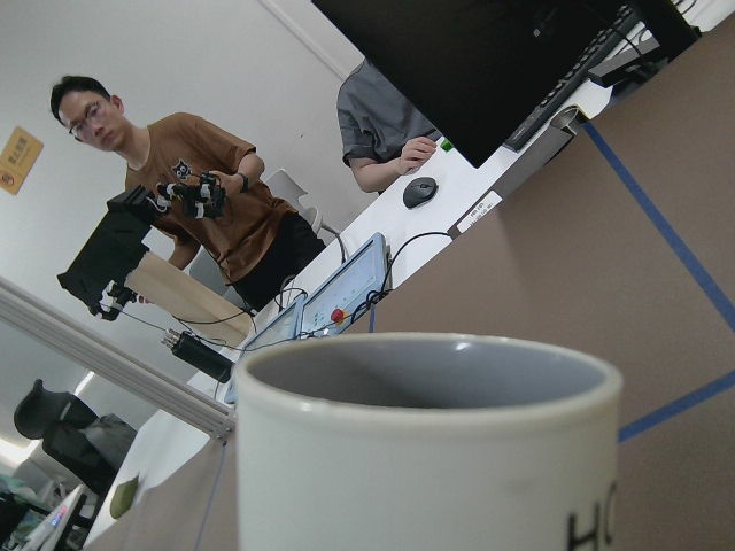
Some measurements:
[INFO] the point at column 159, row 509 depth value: 107 centimetres
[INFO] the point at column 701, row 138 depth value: 50 centimetres
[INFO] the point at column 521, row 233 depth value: 64 centimetres
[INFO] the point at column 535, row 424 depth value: 9 centimetres
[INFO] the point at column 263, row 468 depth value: 10 centimetres
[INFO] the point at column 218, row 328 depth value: 169 centimetres
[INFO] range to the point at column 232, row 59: 256 centimetres
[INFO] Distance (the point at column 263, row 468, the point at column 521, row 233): 58 centimetres
